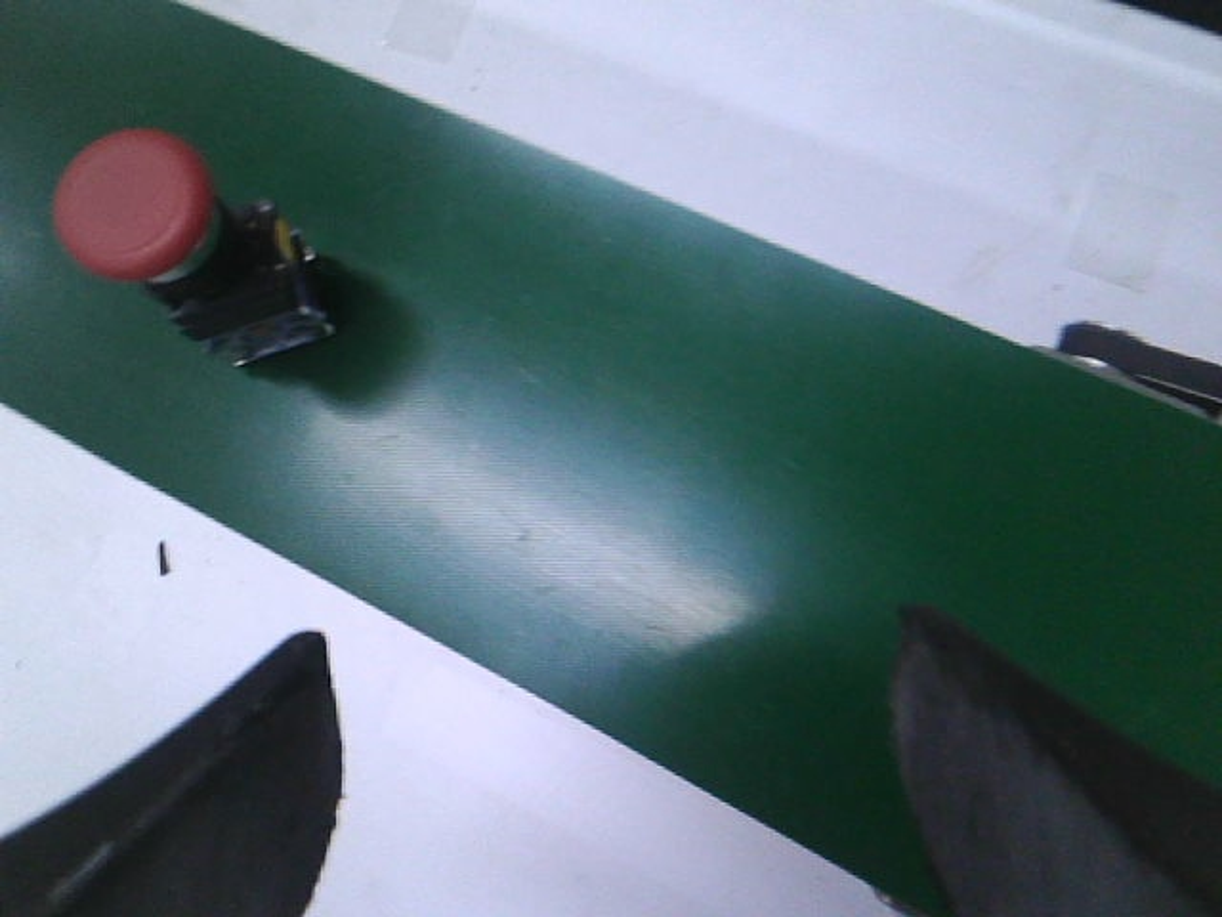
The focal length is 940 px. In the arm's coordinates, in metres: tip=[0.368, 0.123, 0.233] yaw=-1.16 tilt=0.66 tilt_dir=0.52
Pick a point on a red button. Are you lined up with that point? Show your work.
Red button: at (134, 195)
Spot straight below the gripper: (676, 709)
Error right in the picture ≈ -0.105 m
Error up in the picture ≈ 0.105 m
Picture right, in the arm's axes = (cos(yaw), sin(yaw)) = (cos(-1.16), sin(-1.16)) = (0.399, -0.917)
Picture up, in the arm's axes = (-sin(yaw), cos(yaw)) = (0.917, 0.399)
Move = error right * picture right + error up * picture up = -0.105 * (0.399, -0.917) + 0.105 * (0.917, 0.399) = (0.054, 0.138) m
Target = tip + move = (0.368, 0.123) + (0.054, 0.138) = (0.422, 0.261) m
Distance to move = sqrt(0.054^2 + 0.138^2) = 0.148 m
Lined up (within 0.02 m)? 0.148 >= 0.02, so no
